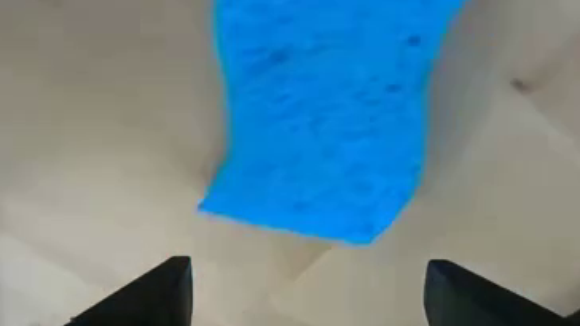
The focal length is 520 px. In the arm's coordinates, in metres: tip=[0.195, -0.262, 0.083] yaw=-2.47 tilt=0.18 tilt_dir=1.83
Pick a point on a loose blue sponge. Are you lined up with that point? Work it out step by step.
Loose blue sponge: at (340, 73)
Where the gripper would land: (318, 149)
Offset right in the image: about 0.005 m
Offset up in the image: about 0.025 m
Image right, in the arm's axes = (cos(yaw), sin(yaw)) = (cos(-2.47), sin(-2.47)) = (-0.783, -0.622)
Image up, in the arm's axes = (-sin(yaw), cos(yaw)) = (0.622, -0.783)
Move = offset right * image right + offset up * image up = 0.005 * (-0.783, -0.622) + 0.025 * (0.622, -0.783) = (0.012, -0.023) m
Goal = tip + move = (0.195, -0.262) + (0.012, -0.023) = (0.207, -0.285) m
Distance to move = sqrt(0.012^2 + (-0.023)^2) = 0.026 m
Lined up (within 0.02 m)? 0.026 >= 0.02, so no
